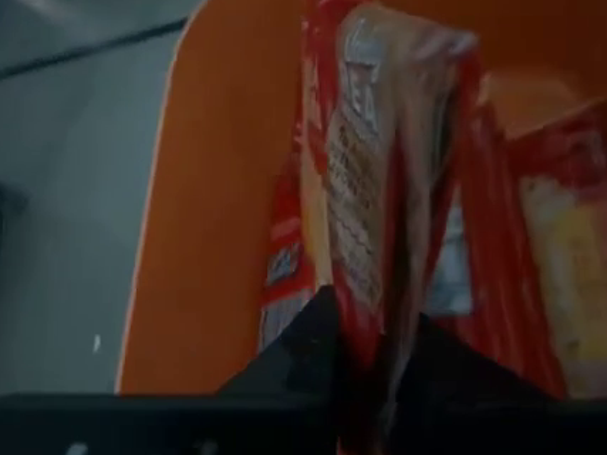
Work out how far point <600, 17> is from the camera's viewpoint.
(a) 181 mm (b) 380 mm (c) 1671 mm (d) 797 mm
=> (a)
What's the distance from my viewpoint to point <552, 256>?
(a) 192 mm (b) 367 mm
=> (a)
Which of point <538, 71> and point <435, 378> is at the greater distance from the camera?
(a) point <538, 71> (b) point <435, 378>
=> (a)
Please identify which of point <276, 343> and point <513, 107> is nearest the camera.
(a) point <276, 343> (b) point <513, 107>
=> (a)
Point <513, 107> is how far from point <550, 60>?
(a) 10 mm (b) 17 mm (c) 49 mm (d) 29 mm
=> (d)
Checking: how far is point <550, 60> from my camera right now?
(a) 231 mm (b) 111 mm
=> (a)
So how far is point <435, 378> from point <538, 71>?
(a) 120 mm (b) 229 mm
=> (b)
